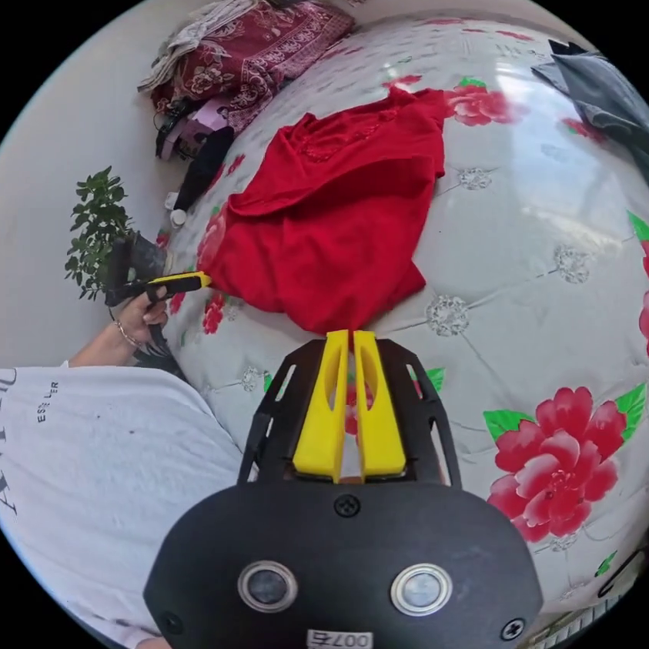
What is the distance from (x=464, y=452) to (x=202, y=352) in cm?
42.1

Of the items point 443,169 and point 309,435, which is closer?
point 309,435

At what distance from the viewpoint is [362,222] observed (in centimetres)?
21.4

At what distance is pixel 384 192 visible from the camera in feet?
0.667

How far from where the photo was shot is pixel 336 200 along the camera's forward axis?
0.777 ft

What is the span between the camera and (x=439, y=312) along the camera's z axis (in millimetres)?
163

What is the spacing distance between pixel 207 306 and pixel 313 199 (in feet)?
0.958

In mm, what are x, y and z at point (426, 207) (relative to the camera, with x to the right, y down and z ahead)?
(97, -116, 180)

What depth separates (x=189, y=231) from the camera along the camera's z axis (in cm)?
62.9

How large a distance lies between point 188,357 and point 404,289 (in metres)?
0.436

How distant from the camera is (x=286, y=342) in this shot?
0.252 m

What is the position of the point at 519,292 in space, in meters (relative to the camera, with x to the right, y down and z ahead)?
(0.152, -0.028, 0.126)

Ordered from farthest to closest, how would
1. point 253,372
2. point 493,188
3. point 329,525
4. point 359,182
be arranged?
1. point 253,372
2. point 359,182
3. point 493,188
4. point 329,525

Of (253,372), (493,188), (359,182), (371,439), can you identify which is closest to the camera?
(371,439)

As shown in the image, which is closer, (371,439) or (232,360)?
(371,439)

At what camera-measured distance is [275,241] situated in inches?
11.19

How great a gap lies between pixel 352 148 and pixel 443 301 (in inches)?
9.95

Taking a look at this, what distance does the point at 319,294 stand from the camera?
22.6 centimetres

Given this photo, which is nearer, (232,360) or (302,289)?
(302,289)

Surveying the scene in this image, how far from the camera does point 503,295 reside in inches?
5.23

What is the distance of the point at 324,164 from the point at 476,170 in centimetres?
21.3

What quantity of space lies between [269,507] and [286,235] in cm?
28.5

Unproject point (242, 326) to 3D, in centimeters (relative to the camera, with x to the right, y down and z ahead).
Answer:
(-12.4, 0.2, 31.1)
